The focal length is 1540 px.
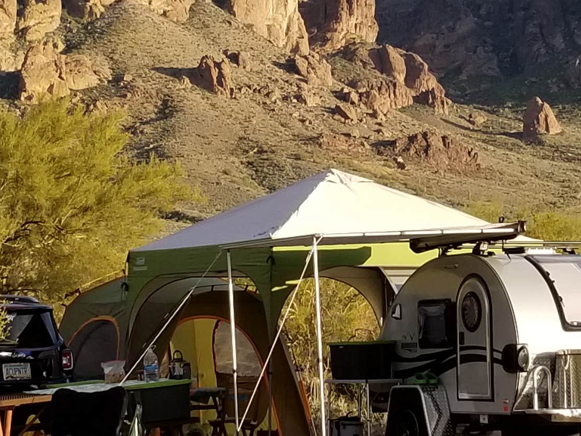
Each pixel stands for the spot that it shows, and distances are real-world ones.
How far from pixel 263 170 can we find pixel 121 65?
765 inches

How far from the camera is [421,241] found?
1405 cm

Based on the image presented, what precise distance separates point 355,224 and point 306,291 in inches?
203

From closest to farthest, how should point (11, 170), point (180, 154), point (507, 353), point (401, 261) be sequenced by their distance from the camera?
1. point (507, 353)
2. point (401, 261)
3. point (11, 170)
4. point (180, 154)

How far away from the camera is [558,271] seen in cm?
1337

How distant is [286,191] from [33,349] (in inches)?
119

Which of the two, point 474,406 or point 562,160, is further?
point 562,160

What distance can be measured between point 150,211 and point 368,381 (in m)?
18.0

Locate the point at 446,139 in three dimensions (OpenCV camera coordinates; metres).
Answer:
(7.78, -3.88, 76.04)

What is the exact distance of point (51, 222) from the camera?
28.2 m

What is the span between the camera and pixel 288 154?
65.9 metres

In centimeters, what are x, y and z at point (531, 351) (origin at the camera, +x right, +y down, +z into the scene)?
(201, 111, 1277)

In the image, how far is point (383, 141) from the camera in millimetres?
77025

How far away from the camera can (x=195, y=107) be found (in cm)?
7050

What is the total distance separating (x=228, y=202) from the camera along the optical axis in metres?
55.5

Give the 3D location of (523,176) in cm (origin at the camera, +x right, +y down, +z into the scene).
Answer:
(1089, -193, 7130)

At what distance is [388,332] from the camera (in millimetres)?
14756

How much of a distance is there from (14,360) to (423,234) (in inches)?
165

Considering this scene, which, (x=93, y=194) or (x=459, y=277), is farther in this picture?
(x=93, y=194)

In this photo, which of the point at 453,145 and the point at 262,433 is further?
the point at 453,145

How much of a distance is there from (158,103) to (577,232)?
39610 millimetres

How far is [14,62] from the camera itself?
79.8 meters

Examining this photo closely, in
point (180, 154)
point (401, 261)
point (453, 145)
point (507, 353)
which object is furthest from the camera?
point (453, 145)
